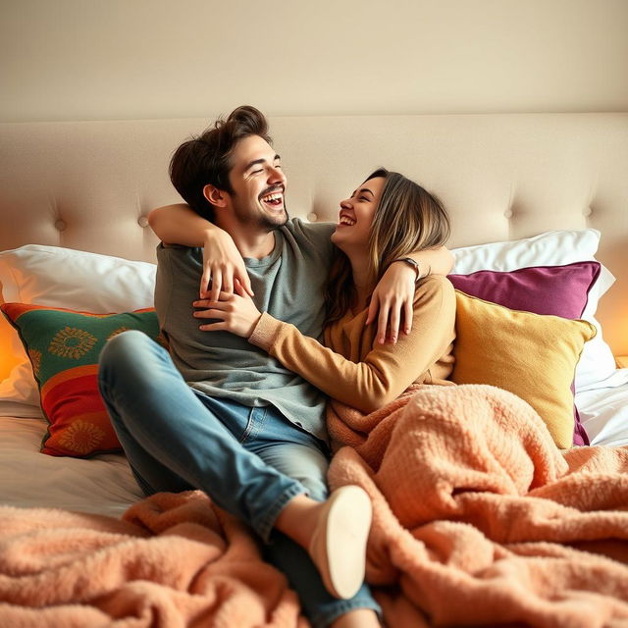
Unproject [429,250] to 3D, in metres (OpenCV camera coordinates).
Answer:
(0.26, -0.14, 1.52)

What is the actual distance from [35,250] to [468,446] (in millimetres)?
1360

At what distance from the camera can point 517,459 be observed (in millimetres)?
1078

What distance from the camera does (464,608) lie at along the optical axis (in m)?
0.79

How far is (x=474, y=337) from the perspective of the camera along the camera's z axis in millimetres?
1485

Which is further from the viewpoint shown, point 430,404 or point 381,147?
point 381,147

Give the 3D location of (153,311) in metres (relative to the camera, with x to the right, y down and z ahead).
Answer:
(-0.41, -0.01, 1.70)

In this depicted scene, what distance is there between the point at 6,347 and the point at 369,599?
5.27ft

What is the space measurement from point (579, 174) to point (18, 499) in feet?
5.80

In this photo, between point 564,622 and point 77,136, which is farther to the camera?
point 77,136

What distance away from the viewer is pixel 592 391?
175 cm

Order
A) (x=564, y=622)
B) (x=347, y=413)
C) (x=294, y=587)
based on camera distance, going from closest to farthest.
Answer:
(x=564, y=622) < (x=294, y=587) < (x=347, y=413)

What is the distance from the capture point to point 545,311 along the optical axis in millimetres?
1598

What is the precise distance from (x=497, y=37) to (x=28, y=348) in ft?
5.54

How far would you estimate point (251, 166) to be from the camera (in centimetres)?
153

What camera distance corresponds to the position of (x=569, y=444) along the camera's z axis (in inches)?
55.2

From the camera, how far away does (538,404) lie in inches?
55.1

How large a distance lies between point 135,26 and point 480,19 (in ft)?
3.56

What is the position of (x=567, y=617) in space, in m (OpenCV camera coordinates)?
(0.28, 0.33, 0.73)

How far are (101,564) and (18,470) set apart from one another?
567 mm

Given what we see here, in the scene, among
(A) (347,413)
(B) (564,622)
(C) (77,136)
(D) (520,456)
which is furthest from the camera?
(C) (77,136)

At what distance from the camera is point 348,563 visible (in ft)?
2.80

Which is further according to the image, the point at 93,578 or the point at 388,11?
the point at 388,11
